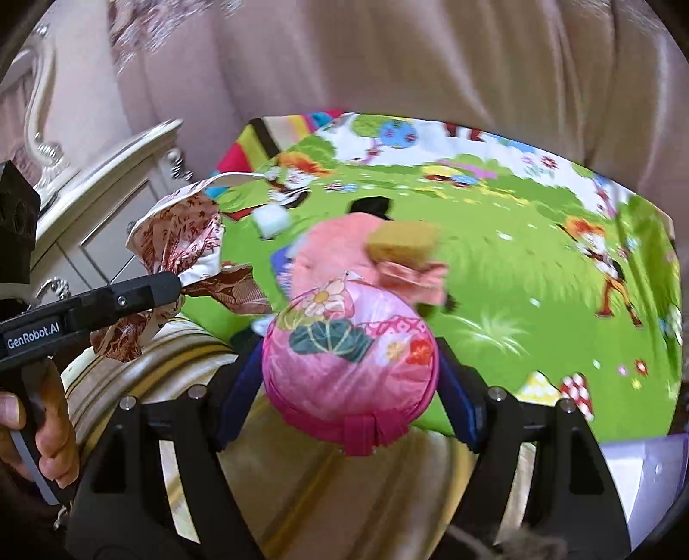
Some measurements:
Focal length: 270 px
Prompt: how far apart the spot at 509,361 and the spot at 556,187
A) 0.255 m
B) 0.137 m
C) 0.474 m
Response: C

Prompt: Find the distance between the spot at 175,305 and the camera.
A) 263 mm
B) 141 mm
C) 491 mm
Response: B

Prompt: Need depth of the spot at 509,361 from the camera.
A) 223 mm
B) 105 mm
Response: A

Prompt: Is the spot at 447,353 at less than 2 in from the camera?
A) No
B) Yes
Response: A

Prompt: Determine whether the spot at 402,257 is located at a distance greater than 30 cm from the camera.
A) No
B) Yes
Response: A

